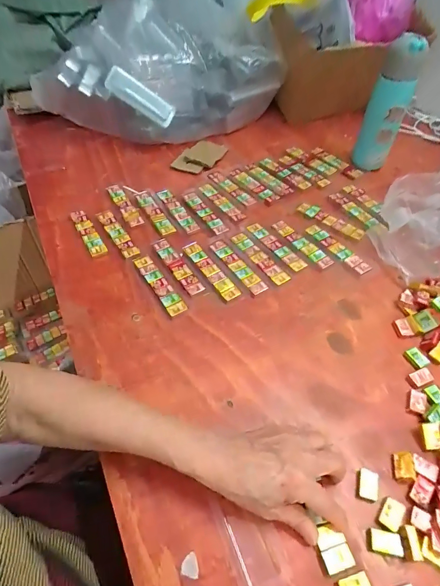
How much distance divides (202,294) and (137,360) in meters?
0.129

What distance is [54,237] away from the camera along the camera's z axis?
0.570 m

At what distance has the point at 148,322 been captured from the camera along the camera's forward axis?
0.469m

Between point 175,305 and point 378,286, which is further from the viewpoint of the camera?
point 378,286

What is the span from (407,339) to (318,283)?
13.3 centimetres

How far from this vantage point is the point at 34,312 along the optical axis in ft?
2.679

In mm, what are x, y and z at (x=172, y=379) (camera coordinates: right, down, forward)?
(-57, 103, 423)

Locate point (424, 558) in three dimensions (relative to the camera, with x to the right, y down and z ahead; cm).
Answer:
(17.7, 23.1, 32.5)

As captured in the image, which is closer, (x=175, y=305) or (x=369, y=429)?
(x=369, y=429)

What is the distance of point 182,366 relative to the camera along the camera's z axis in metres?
0.432

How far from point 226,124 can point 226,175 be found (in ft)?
0.563

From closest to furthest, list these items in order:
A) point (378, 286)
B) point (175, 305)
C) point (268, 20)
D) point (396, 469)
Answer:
point (396, 469) < point (175, 305) < point (378, 286) < point (268, 20)

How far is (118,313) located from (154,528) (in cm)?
25.1

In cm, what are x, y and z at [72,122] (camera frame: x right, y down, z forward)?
(-32.8, -37.9, 76.3)

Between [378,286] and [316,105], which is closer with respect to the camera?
[378,286]

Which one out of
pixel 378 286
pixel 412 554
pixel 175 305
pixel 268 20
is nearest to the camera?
pixel 412 554

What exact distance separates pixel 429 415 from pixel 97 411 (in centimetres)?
34.3

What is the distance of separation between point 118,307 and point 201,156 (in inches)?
17.06

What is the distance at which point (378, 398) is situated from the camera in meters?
0.420

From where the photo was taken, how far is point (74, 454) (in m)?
0.651

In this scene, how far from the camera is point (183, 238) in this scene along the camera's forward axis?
1.857 ft

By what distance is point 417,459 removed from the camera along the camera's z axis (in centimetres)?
37.3

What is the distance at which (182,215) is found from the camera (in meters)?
0.600
